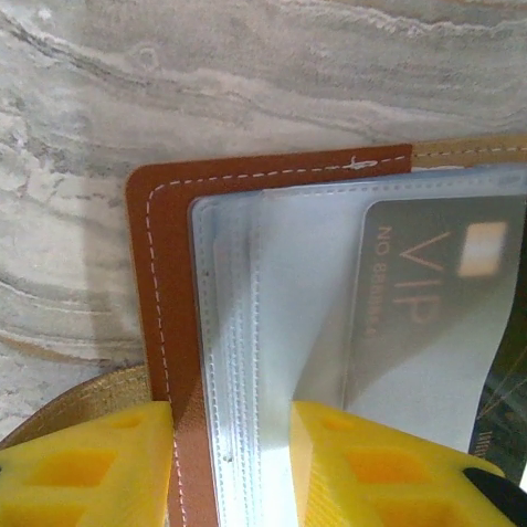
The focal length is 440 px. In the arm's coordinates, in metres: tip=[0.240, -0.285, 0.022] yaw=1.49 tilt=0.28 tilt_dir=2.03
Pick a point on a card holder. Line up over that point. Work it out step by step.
Card holder: at (162, 328)
Going straight down, the gripper lands at: (228, 424)
Offset right in the image ≈ -0.013 m
Offset up in the image ≈ 0.023 m
Image right, in the arm's axes = (cos(yaw), sin(yaw)) = (cos(1.49), sin(1.49)) = (0.081, 0.997)
Image up, in the arm's axes = (-sin(yaw), cos(yaw)) = (-0.997, 0.081)
Move = offset right * image right + offset up * image up = -0.013 * (0.081, 0.997) + 0.023 * (-0.997, 0.081) = (-0.024, -0.011) m
Goal = tip + move = (0.240, -0.285) + (-0.024, -0.011) = (0.216, -0.296) m
Length of the move = sqrt((-0.024)^2 + (-0.011)^2) = 0.026 m
Lined up already (within 0.02 m)? 0.026 >= 0.02, so no
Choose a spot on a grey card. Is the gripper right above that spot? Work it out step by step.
Grey card: at (428, 295)
Going straight down, the gripper lands at: (228, 424)
Offset right in the image ≈ 0.041 m
Offset up in the image ≈ 0.028 m
Image right, in the arm's axes = (cos(yaw), sin(yaw)) = (cos(1.49), sin(1.49)) = (0.081, 0.997)
Image up, in the arm's axes = (-sin(yaw), cos(yaw)) = (-0.997, 0.081)
Move = offset right * image right + offset up * image up = 0.041 * (0.081, 0.997) + 0.028 * (-0.997, 0.081) = (-0.025, 0.043) m
Goal = tip + move = (0.240, -0.285) + (-0.025, 0.043) = (0.215, -0.242) m
Length of the move = sqrt((-0.025)^2 + 0.043^2) = 0.050 m
Lined up (within 0.02 m)? 0.050 >= 0.02, so no
